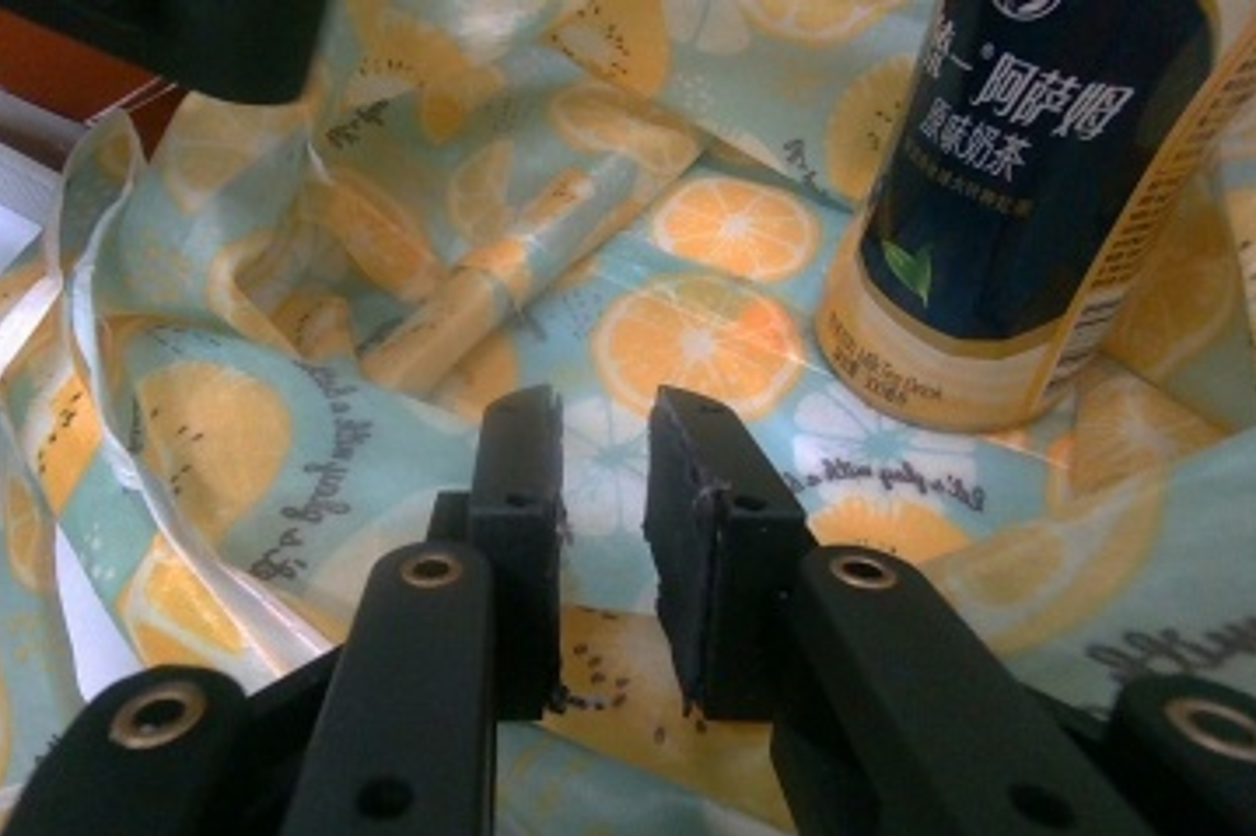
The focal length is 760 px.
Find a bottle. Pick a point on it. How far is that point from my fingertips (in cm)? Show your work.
Where the fingertips would meet: at (587, 463), depth ≈ 11.2 cm
Bottle: at (1012, 194), depth ≈ 13.4 cm
Forward = object depth - fingertip depth = 13.4 - 11.2 = 2.2 cm
Right of the fingertips ≈ 7.8 cm
Down from the fingertips ≈ -4.7 cm
Total distance = √(forward² + right² + down²) = √(2.2² + 7.8² + (-4.7)²) = 9.4 cm
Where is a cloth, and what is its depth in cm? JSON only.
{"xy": [225, 435], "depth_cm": 11.3}
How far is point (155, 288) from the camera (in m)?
0.13
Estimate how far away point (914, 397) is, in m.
0.17
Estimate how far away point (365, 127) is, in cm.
21.7
